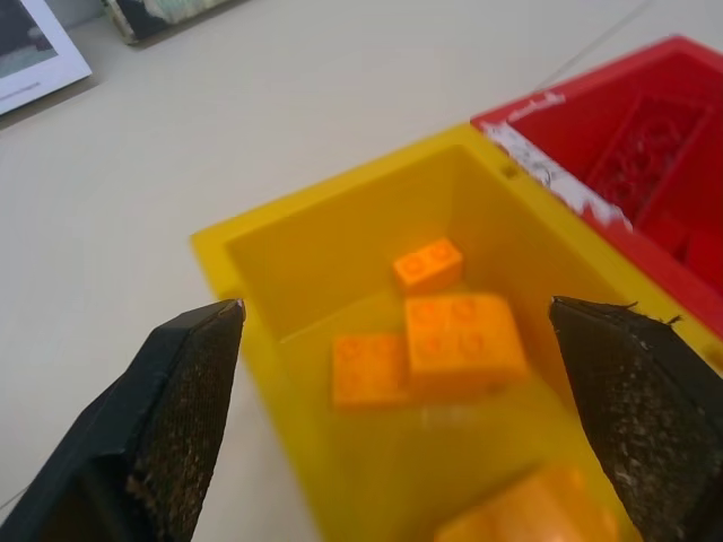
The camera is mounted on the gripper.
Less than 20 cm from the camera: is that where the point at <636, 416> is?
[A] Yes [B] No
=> A
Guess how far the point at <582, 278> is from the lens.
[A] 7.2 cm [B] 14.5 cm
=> B
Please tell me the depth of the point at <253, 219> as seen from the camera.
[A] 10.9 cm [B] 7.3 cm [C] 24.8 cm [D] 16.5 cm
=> D
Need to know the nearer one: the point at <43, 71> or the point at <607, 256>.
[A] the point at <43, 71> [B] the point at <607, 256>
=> B
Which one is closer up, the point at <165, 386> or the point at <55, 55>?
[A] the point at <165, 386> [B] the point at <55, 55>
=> A
